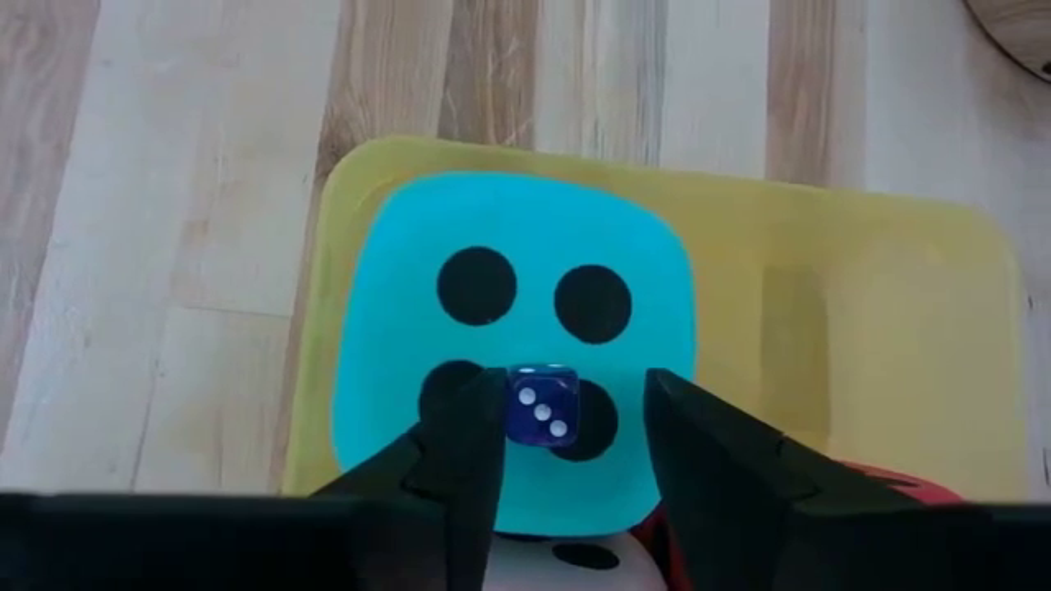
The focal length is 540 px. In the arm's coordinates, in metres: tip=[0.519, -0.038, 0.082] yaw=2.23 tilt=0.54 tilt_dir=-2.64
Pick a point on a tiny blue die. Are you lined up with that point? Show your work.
Tiny blue die: at (539, 406)
Spot straight below the gripper: (580, 387)
Gap right in the image ≈ -0.009 m
Gap up in the image ≈ -0.003 m
Image right, in the arm's axes = (cos(yaw), sin(yaw)) = (cos(2.23), sin(2.23)) = (-0.612, 0.790)
Image up, in the arm's axes = (-sin(yaw), cos(yaw)) = (-0.790, -0.612)
Move = gap right * image right + gap up * image up = -0.009 * (-0.612, 0.790) + (-0.003) * (-0.790, -0.612) = (0.008, -0.005) m
Goal = tip + move = (0.519, -0.038) + (0.008, -0.005) = (0.527, -0.043) m
Distance to move = sqrt(0.008^2 + (-0.005)^2) = 0.009 m
Lined up (within 0.02 m)? 0.009 < 0.02, so yes
